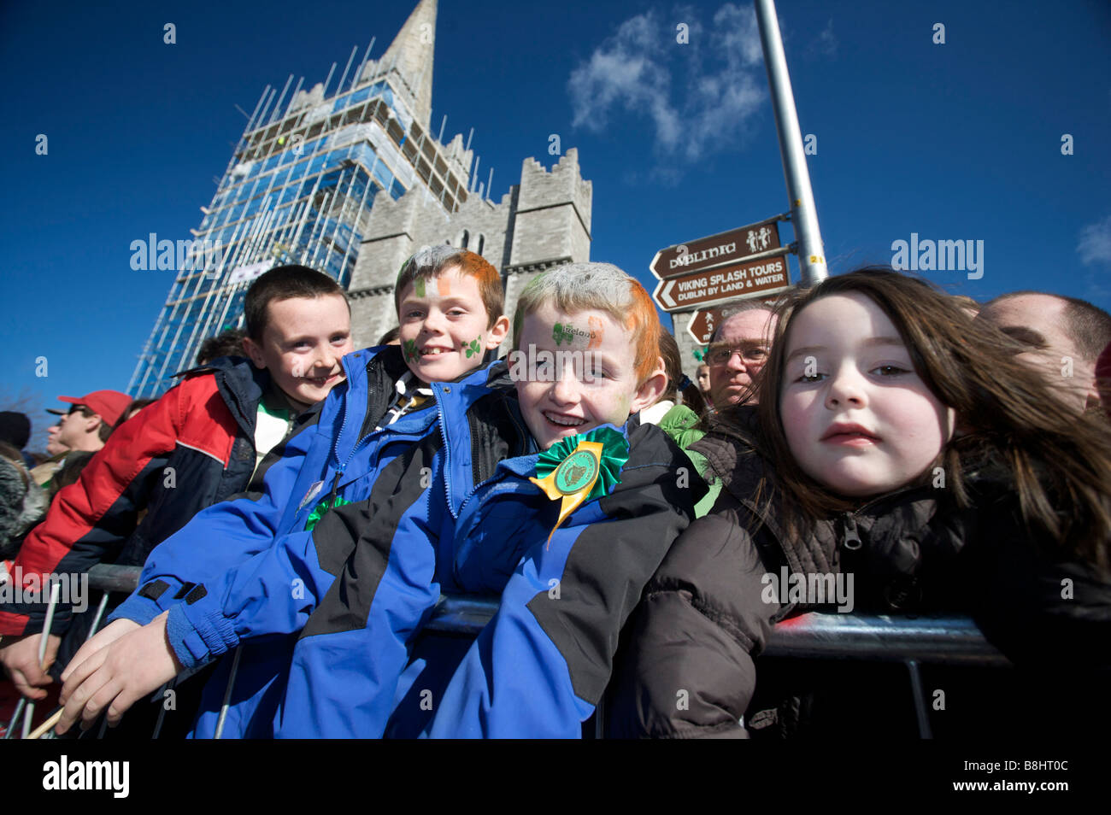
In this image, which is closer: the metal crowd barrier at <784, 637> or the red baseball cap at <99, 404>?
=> Of the red baseball cap at <99, 404> and the metal crowd barrier at <784, 637>, the one nearer the lens is the metal crowd barrier.
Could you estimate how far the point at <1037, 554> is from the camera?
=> From the viewpoint of this photo, the point at <1037, 554> is 68.5 cm away.
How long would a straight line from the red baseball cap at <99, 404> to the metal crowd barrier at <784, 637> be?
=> Between the red baseball cap at <99, 404> and the metal crowd barrier at <784, 637>, the distance is 221.9 cm.
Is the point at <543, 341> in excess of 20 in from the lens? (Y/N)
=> Y.
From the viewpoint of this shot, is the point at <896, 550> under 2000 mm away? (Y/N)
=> Y.
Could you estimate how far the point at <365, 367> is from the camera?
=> The point at <365, 367> lies at roughly 117.4 cm from the camera.
